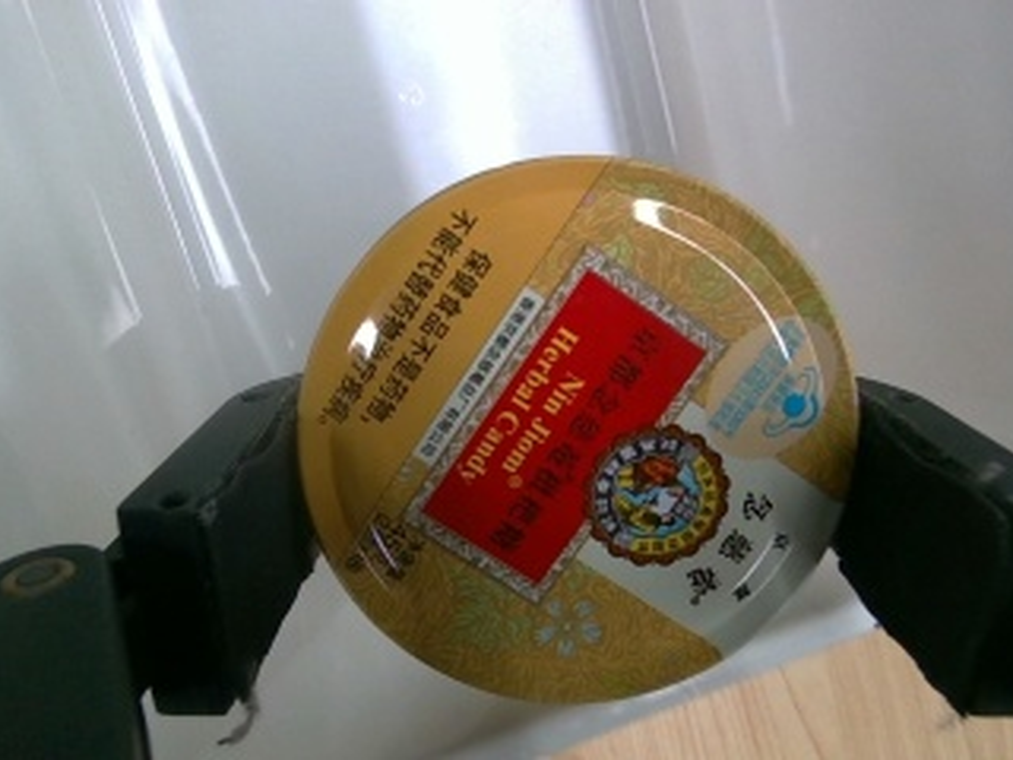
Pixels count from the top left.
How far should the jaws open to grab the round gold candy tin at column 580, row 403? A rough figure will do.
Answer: Somewhere near 3 inches.
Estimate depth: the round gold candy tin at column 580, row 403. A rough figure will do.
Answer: The depth is 3 inches.
